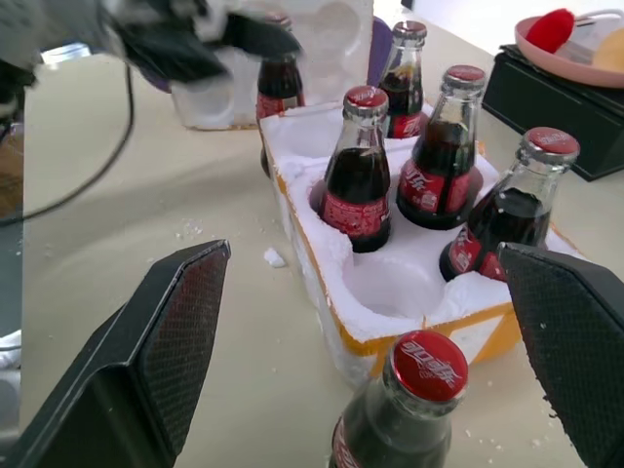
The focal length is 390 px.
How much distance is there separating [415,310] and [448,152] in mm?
120

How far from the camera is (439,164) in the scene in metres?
0.288

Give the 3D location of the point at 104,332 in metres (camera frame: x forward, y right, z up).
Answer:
(0.062, -0.033, -0.016)

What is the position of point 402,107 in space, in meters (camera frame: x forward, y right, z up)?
(0.356, 0.088, 0.117)

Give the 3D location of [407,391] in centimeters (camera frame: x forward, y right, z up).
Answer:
(12.9, 3.3, -5.3)

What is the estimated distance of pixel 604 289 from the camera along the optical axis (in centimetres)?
6.8

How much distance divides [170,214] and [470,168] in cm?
30.1

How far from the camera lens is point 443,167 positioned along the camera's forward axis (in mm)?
289

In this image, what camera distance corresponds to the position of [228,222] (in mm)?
407

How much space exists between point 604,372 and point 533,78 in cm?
54.0

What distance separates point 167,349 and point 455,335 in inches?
8.71

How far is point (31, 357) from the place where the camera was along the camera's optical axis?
31.2 cm

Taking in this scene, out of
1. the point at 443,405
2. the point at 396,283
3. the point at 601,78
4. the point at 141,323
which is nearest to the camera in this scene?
the point at 141,323

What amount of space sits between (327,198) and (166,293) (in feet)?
0.740

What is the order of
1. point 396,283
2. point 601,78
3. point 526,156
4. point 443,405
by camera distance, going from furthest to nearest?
point 601,78 → point 396,283 → point 526,156 → point 443,405

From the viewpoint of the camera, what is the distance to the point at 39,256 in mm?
381

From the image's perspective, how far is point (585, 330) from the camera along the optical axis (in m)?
0.068

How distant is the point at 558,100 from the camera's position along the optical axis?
469mm

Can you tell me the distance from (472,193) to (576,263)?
0.251 metres

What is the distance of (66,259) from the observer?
0.378m

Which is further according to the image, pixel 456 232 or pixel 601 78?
pixel 601 78

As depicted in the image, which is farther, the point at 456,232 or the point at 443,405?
the point at 456,232

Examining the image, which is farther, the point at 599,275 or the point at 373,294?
the point at 373,294
